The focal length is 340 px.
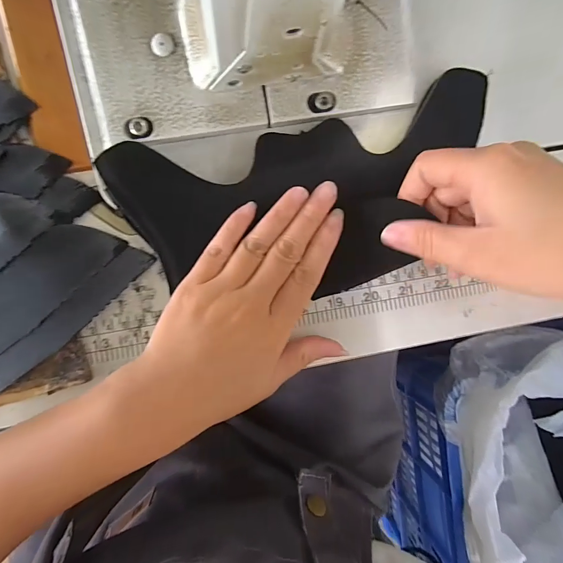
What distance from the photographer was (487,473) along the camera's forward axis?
0.382m

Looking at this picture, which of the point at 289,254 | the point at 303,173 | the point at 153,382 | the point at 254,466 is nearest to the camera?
the point at 153,382

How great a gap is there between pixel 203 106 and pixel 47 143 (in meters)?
0.099

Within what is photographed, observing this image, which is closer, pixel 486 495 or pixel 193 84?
pixel 193 84

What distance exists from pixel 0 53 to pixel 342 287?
0.255 metres

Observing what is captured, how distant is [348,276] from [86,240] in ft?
0.552

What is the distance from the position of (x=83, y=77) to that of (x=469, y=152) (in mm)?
219

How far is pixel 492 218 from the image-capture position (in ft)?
0.500

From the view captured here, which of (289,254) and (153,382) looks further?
(289,254)

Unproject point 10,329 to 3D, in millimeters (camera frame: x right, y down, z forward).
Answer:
(-160, 28, 200)

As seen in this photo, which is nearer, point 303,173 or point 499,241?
point 499,241

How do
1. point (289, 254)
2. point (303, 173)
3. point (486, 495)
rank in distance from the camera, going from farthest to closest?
point (486, 495) → point (303, 173) → point (289, 254)

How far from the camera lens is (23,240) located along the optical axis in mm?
202

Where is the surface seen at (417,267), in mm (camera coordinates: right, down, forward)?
(94, -10, 231)

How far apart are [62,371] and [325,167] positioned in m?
0.207

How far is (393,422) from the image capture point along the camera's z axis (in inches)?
14.63

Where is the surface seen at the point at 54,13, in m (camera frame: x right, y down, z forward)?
(-0.132, -0.156, 0.197)

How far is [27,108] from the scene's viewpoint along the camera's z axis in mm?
204

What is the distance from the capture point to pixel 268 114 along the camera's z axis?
208 mm

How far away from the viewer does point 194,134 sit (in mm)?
206

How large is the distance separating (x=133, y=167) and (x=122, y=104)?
37 mm

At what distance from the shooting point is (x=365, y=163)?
0.217 meters

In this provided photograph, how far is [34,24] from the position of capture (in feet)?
0.648
